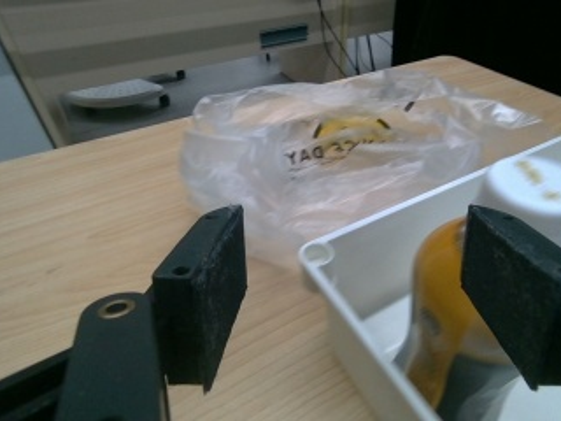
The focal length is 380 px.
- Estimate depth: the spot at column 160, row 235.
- About 34.8 centimetres.
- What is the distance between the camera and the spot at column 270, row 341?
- About 26.0 centimetres.
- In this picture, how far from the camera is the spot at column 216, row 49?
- About 145.8 centimetres.
